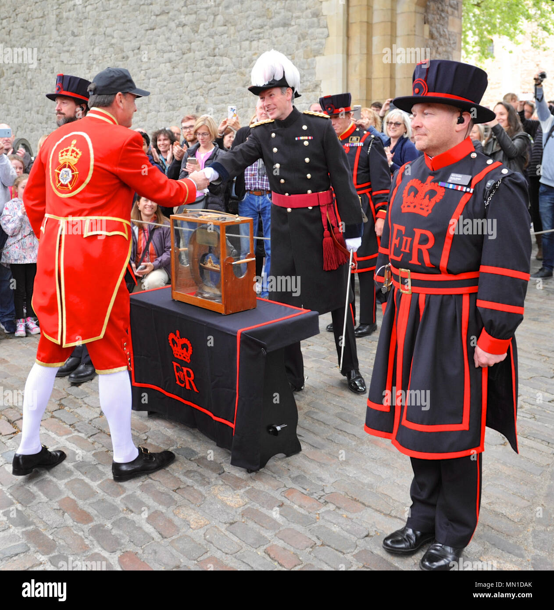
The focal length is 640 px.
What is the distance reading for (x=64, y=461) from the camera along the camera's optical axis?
3.75 metres

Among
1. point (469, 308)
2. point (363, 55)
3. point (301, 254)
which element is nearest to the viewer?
point (469, 308)

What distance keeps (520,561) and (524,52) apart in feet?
103

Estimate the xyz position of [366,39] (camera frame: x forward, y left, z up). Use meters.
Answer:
(11.84, -1.67, 4.91)

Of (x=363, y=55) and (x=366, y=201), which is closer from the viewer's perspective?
(x=366, y=201)

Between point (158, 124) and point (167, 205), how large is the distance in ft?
47.0

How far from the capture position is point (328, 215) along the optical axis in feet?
14.1

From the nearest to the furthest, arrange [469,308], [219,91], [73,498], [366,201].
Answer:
1. [469,308]
2. [73,498]
3. [366,201]
4. [219,91]

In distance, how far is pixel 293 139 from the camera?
13.5ft

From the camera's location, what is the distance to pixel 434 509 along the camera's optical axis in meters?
2.80

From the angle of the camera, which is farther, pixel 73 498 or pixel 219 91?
pixel 219 91

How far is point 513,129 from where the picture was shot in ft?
25.8

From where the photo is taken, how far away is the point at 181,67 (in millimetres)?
15641

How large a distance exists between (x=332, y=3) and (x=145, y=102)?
6967 mm

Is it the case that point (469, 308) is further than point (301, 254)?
No

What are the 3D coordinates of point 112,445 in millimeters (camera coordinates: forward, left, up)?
(3846, 990, -843)

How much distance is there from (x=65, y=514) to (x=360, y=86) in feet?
34.6

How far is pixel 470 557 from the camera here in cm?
278

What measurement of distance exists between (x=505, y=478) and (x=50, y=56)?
66.9 ft

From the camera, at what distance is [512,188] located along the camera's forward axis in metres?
2.33

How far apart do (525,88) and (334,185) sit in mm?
28780

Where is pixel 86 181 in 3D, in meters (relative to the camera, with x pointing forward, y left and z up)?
(3.12, 0.93, 0.60)

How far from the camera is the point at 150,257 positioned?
18.8 feet
